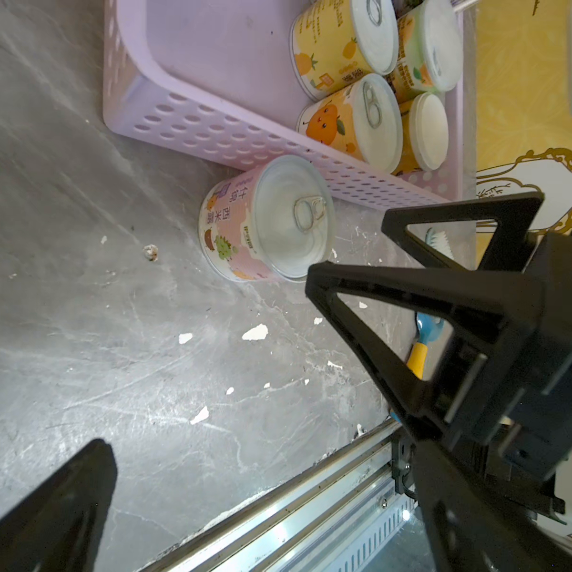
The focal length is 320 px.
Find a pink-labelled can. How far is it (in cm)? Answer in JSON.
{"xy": [265, 227], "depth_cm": 18.9}
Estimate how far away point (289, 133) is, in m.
0.168
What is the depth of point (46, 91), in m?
0.168
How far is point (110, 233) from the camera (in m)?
0.189
